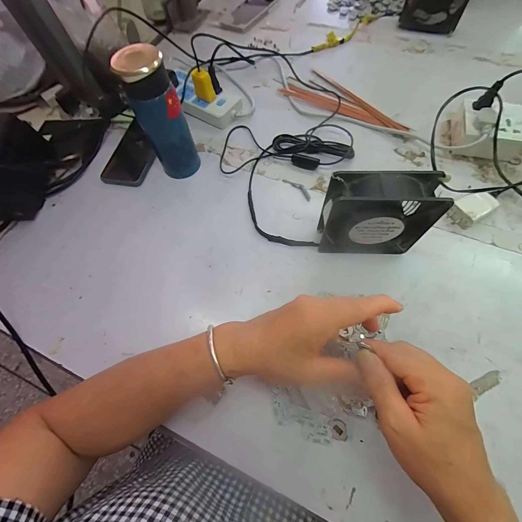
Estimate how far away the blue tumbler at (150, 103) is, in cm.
37.9
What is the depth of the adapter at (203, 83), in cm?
46.7
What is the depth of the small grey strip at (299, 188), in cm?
41.9
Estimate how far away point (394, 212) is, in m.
0.300
